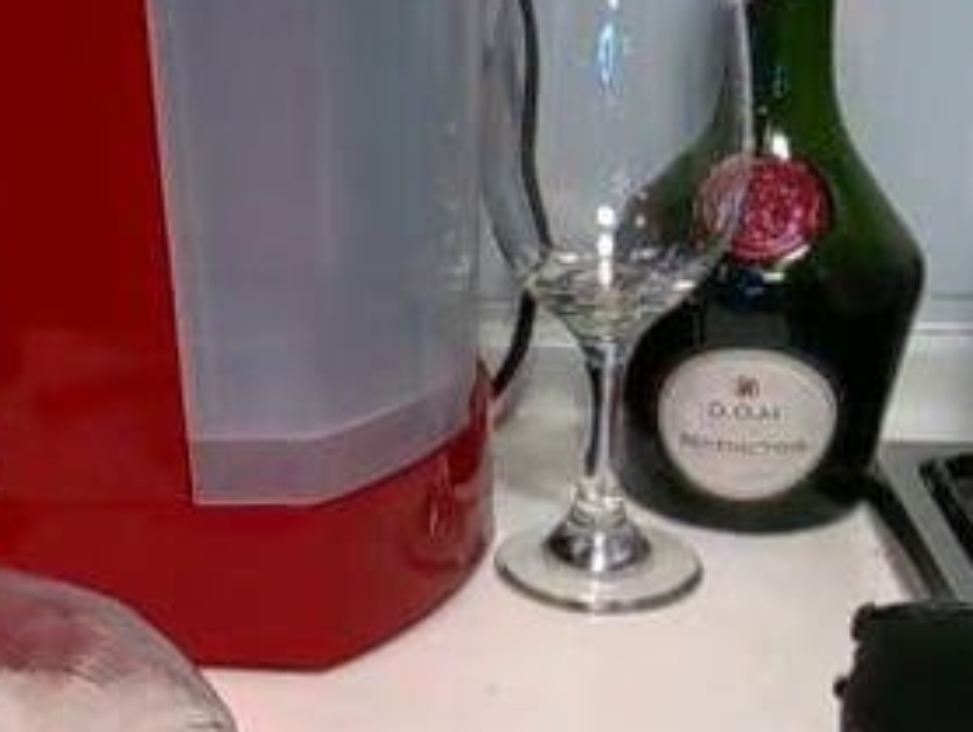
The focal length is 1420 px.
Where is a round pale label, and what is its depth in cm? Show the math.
Location: (750, 418)
Opposite edges: (659, 425), (834, 425)
Span in the image = 834 - 659 = 175 px
Physical span ≈ 5.4 cm
Distance from the camera = focal length * physical span / span in the image = 1420 * 5.4 / 175 = 43.8 cm
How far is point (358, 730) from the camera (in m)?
0.382
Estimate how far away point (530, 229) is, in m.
0.422
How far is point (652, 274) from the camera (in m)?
0.413
